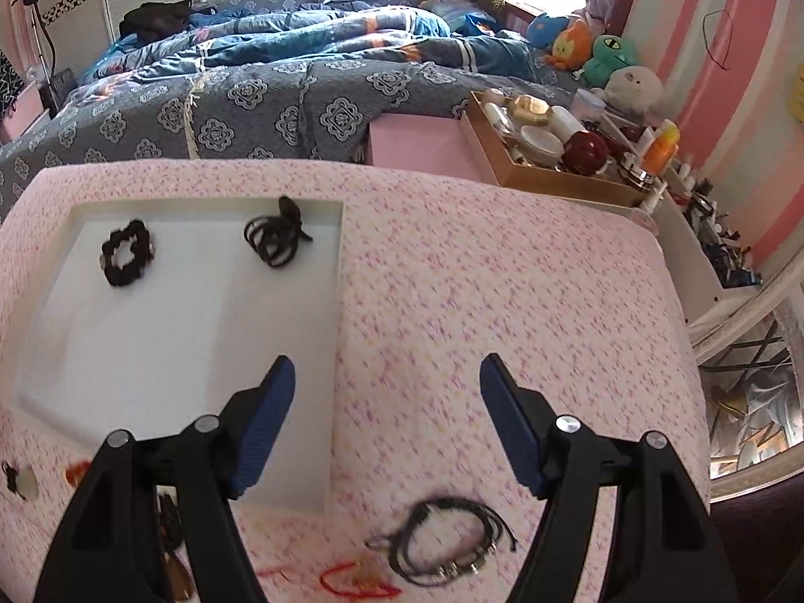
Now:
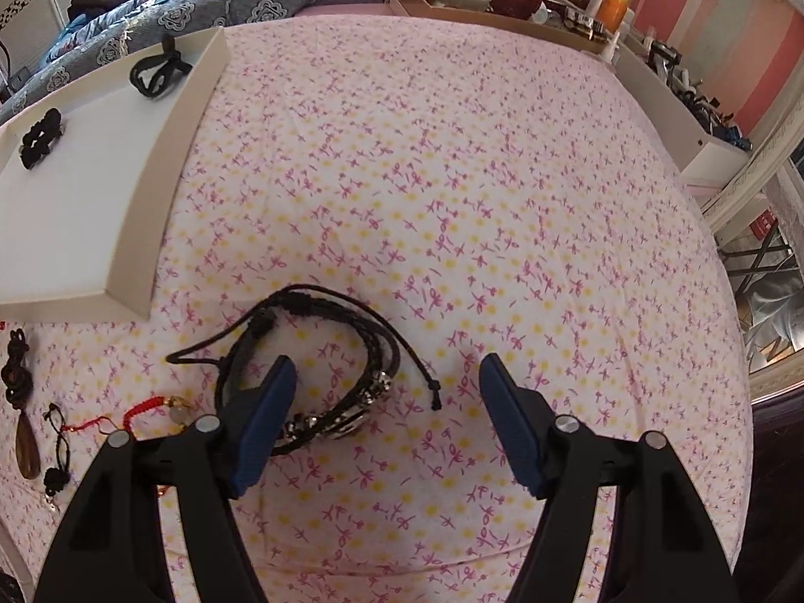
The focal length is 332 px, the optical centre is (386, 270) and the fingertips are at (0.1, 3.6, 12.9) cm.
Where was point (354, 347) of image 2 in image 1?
[474, 523]
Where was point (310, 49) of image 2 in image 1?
[425, 237]
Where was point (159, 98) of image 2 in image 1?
[281, 270]
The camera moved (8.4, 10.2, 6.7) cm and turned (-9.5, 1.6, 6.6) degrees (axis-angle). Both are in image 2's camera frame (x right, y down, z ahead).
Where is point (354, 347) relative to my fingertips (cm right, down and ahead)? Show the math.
Same point in image 1: (474, 523)
Lens distortion: too large to triangulate
Depth by eye ≈ 13.0 cm
Right of the camera = (x − centre x) × depth ÷ focal length = (354 − 386) × 13.0 ÷ 332 = -1.3 cm
Down from the camera = (y − centre y) × depth ÷ focal length = (347 − 270) × 13.0 ÷ 332 = 3.0 cm
Offset = (right, down, depth) − fingertips = (-1.3, 3.0, 13.0) − (0.1, 3.6, 12.9) = (-1.4, -0.6, 0.1) cm
Between the fingers? yes
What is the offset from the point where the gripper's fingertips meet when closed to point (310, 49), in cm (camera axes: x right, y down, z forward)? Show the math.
Same point in image 1: (425, 237)
Lens distortion: too large to triangulate
Depth by eye ≈ 22.8 cm
Right of the camera ≈ -6.3 cm
Down from the camera ≈ -18.5 cm
Offset = (right, down, depth) − fingertips = (-6.3, -18.5, 22.8) − (0.1, 3.6, 12.9) = (-6.4, -22.1, 9.9) cm
Between the fingers? no
